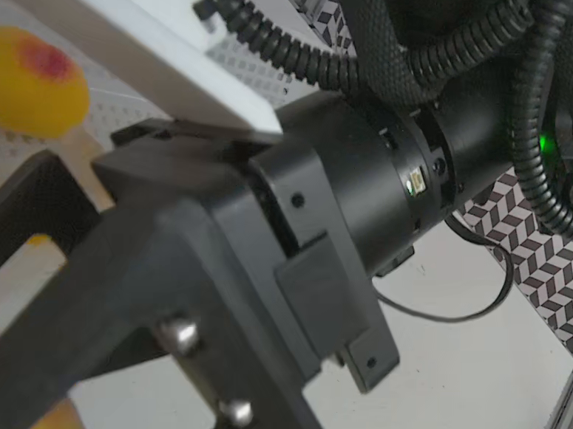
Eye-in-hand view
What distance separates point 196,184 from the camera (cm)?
It's roughly 11.1 cm from the lens.

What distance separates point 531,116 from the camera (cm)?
It's roughly 14.2 cm from the lens.

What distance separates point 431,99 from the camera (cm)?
It's roughly 14.5 cm from the lens.

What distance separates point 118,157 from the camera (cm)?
It's roughly 13.8 cm from the lens.

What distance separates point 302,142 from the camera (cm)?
It's roughly 12.1 cm from the lens.

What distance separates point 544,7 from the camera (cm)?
It's roughly 12.7 cm from the lens.

